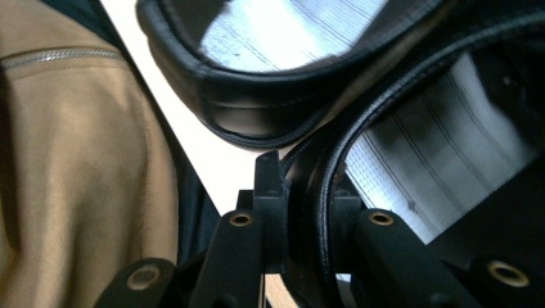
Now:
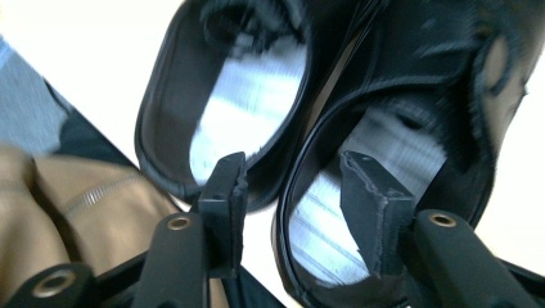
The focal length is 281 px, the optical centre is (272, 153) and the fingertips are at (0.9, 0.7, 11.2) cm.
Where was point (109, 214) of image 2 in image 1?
[66, 88]
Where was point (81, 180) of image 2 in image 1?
[39, 31]
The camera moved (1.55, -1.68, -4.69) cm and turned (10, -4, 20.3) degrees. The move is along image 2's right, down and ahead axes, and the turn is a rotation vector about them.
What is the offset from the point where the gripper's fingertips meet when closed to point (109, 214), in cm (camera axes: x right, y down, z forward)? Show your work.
Match in image 1: (66, 88)
Lens distortion: small
With the camera's turn undone = (66, 88) rotated by (-10, 4, -20.3) degrees = (94, 207)
Shift in x = 94 - 109 = -15 px
Pixels from centre = 94 - 272 = -178 px
Depth = (focal length × move right - pixels from centre × move ahead) / shift = (281 × 1.55 - (-178) × (-4.69)) / (-15) = (435.55 - 834.82) / (-15) = -399.27 / (-15) = 26.6 cm
Right of the camera = (x - centre x) × depth / focal length = (109 - 272) × 26.6 / 281 = -15.4 cm
Down from the camera = (y - centre y) × depth / focal length = (214 - 153) × 26.6 / 281 = 5.8 cm
Offset = (right, down, depth) - fingertips = (-15.4, 5.8, 26.6) - (0.9, 0.7, 11.2) = (-16.3, 5.1, 15.4) cm
Between the fingers? no
